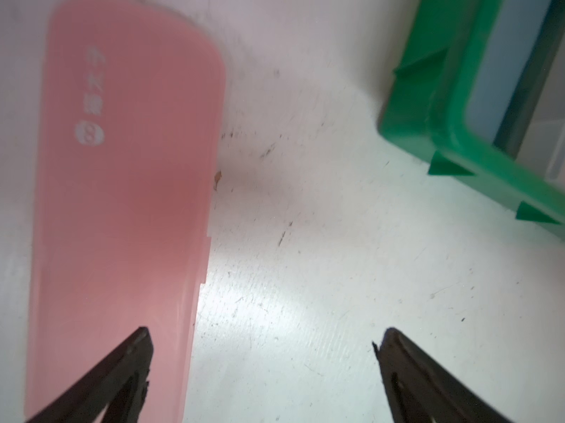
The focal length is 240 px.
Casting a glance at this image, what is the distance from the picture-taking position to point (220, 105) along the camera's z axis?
128 mm

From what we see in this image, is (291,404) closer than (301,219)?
No

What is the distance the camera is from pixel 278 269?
0.162m

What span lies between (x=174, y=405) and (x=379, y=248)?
174 millimetres

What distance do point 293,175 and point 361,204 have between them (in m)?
0.059

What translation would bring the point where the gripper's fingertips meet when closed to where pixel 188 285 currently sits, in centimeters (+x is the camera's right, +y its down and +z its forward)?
(-4.6, -1.0, 3.5)

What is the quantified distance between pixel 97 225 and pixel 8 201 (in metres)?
0.040

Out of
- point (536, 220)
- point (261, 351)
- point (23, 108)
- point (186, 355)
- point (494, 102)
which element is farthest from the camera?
point (536, 220)

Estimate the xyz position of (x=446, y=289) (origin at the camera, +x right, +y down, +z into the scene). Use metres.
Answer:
(0.152, 0.068, 0.235)

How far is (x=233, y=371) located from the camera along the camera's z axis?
0.530 feet

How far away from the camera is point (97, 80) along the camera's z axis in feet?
0.337

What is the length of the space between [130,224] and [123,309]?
0.044 metres

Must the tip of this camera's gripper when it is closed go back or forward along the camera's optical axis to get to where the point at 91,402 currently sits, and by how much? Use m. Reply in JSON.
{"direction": "back", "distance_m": 0.035}

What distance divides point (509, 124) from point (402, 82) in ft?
0.340

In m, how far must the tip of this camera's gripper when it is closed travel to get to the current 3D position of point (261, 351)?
0.085

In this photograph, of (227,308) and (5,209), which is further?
(227,308)

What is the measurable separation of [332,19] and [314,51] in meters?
0.023

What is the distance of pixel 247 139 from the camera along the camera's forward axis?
0.460 feet

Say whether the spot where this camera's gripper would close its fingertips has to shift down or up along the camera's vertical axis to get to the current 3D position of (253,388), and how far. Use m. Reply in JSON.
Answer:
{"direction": "down", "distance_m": 0.069}

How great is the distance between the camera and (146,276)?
121 millimetres

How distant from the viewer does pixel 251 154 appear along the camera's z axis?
143mm

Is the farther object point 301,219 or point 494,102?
point 494,102

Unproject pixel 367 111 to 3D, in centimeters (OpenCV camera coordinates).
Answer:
(5.9, -6.6, 17.0)

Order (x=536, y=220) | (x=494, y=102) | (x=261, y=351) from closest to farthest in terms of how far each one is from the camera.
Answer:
(x=261, y=351) → (x=494, y=102) → (x=536, y=220)

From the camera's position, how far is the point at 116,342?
12.1 centimetres

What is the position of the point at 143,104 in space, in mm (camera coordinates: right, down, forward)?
(-68, -49, 110)

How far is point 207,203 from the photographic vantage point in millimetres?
134
